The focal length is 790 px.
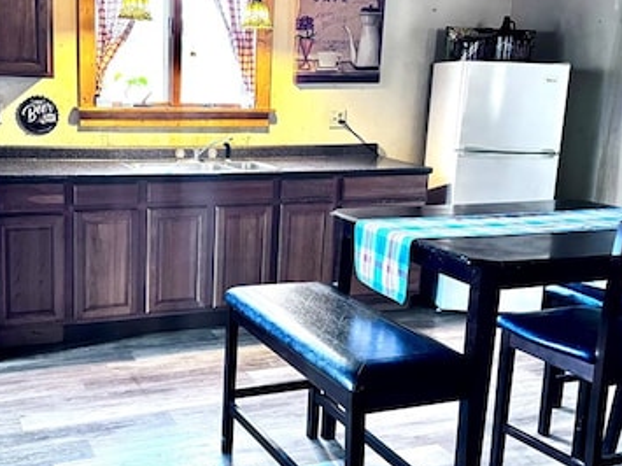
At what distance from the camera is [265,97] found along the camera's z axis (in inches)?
184

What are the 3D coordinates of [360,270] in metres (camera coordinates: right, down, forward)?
(0.16, 0.12, 2.65)

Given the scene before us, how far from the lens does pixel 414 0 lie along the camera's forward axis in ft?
16.5

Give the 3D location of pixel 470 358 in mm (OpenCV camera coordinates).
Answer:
(424, 336, 2181)

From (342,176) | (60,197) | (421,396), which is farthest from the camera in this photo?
(342,176)

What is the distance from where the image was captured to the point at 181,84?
4.46m

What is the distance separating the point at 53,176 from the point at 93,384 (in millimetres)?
998

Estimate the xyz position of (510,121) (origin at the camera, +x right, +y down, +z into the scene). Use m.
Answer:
(1.13, -0.63, 4.62)

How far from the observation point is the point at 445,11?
16.9ft

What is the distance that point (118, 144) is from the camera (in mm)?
4330

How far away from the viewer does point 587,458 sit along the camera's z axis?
2381 millimetres

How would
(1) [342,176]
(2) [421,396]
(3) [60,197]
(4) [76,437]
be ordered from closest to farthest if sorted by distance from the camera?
(2) [421,396], (4) [76,437], (3) [60,197], (1) [342,176]

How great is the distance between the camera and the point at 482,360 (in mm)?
2179

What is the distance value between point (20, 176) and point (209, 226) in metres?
0.99

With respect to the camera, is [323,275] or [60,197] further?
[323,275]

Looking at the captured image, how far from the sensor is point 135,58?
171 inches

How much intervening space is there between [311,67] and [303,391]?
217cm

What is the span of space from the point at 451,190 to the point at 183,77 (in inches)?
66.3

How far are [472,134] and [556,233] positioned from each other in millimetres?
2103

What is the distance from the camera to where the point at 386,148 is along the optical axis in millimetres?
5147

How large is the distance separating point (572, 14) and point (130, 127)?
2759mm

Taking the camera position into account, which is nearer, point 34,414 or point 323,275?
point 34,414

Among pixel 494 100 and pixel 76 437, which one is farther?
pixel 494 100
